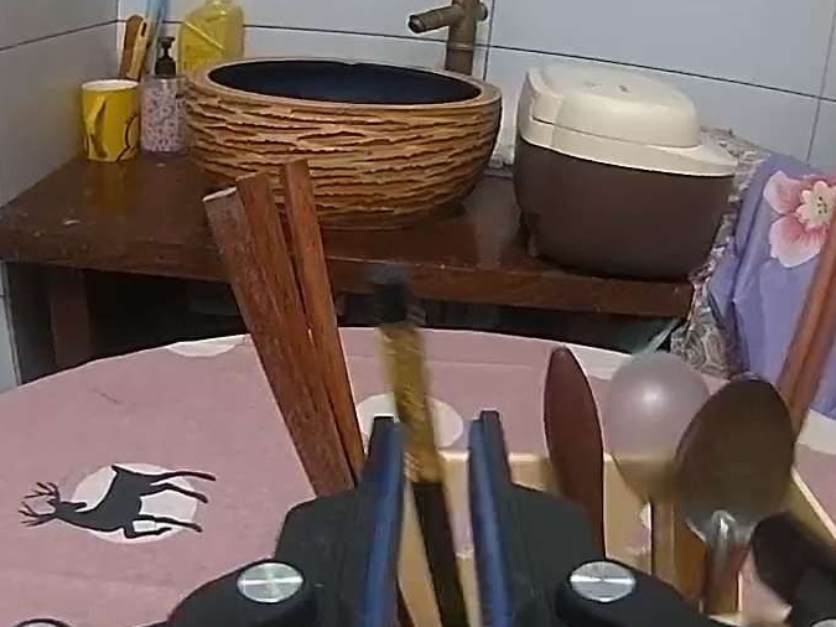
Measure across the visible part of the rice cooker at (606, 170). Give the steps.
Real size ≈ 22.7 cm
Endpoints: (514, 155), (730, 191)
Apparent size = √((730 - 514)² + (191 - 155)²) = 219 px
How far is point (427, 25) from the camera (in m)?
0.99
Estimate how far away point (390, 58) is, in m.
1.15
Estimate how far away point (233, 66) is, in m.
0.96
